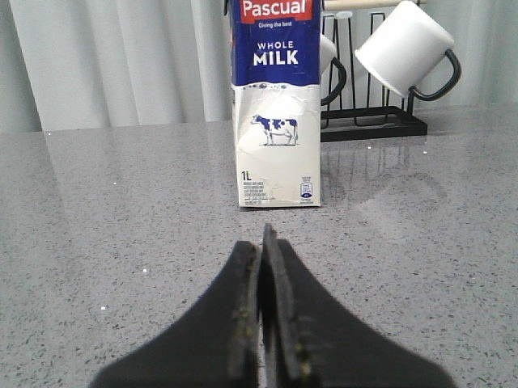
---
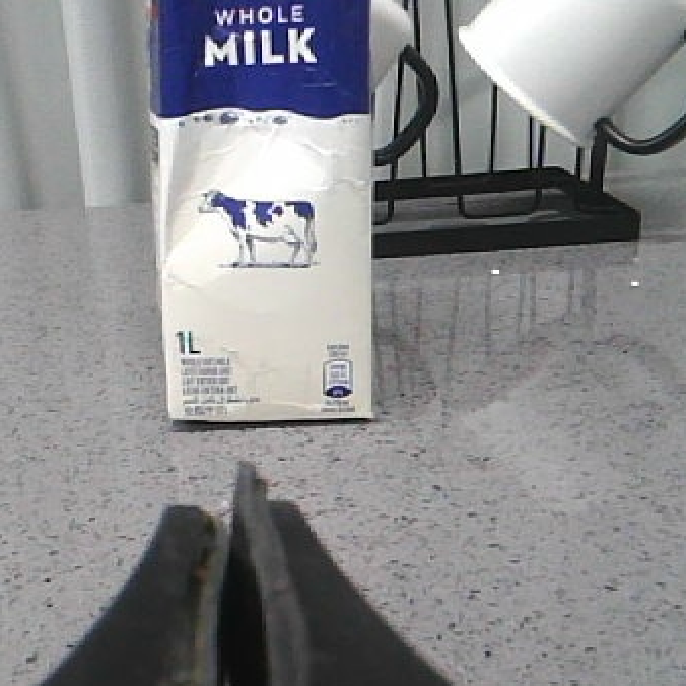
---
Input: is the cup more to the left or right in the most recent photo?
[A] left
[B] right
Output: B
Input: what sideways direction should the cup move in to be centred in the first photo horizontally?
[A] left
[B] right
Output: A
